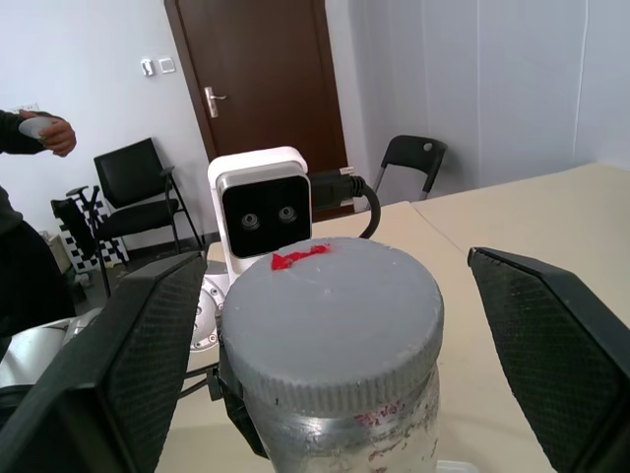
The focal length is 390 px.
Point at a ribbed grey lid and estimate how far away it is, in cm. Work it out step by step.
Location: (331, 335)
Edges: (223, 327), (442, 327)
Apparent size = 442 - 223 = 219 px
True size: about 4.2 cm
Distance from the camera = focal length * true size / apparent size = 390 * 4.2 / 219 = 7.5 cm
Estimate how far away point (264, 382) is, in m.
0.07
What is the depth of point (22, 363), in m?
0.27
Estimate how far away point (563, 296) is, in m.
0.07
